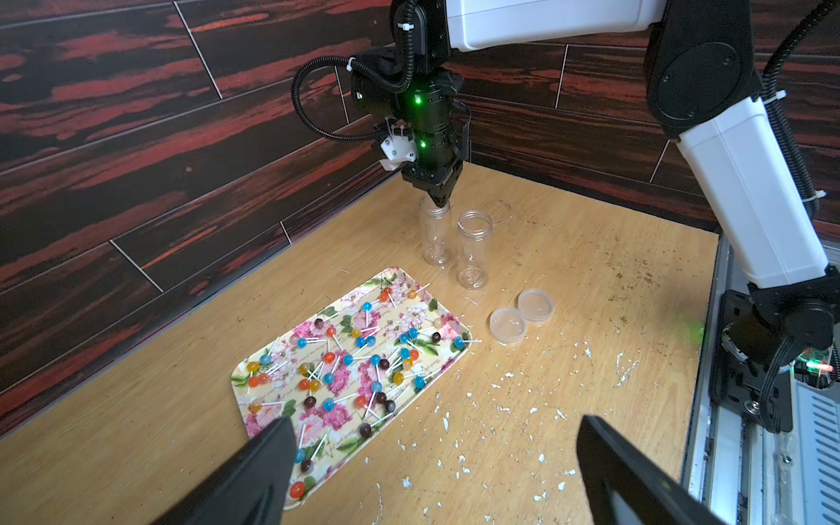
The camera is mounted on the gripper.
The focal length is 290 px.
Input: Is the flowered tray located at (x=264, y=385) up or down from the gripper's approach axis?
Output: down
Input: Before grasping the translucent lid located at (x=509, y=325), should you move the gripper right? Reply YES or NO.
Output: YES
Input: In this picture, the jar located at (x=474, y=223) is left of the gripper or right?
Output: right
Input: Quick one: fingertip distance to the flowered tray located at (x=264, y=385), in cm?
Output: ~40.4 cm
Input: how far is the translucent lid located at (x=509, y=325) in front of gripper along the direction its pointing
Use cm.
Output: ~30.1 cm
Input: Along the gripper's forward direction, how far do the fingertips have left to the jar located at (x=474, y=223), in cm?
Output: ~37.7 cm
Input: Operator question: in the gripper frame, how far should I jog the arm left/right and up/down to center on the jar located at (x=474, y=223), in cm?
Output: right: 6.9 cm and down: 6.4 cm
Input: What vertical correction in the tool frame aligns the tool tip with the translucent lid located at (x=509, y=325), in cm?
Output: down: 19.1 cm
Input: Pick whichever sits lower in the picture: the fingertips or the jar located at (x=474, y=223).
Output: the fingertips
